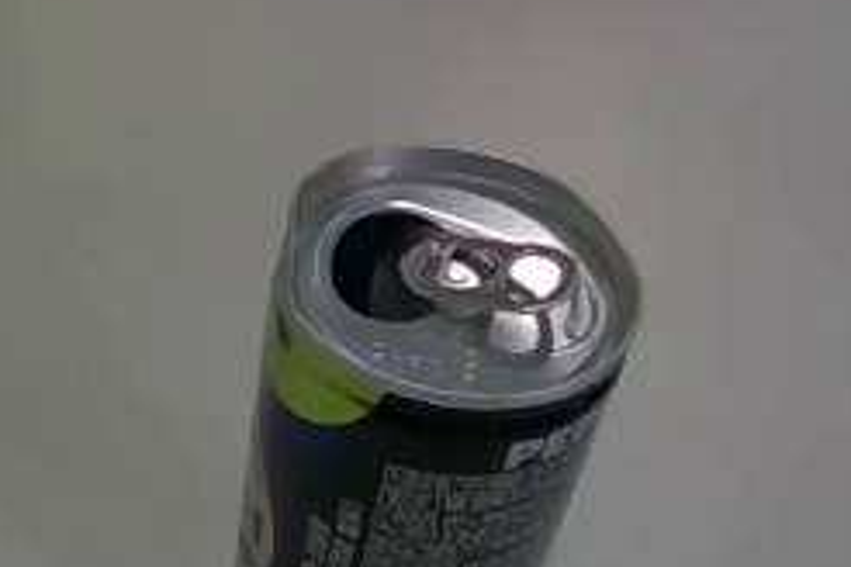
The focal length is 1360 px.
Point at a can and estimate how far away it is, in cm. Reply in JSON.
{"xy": [437, 375], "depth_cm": 17.9}
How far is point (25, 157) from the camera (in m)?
0.359
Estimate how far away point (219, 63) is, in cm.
39.5
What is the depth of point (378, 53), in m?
0.406
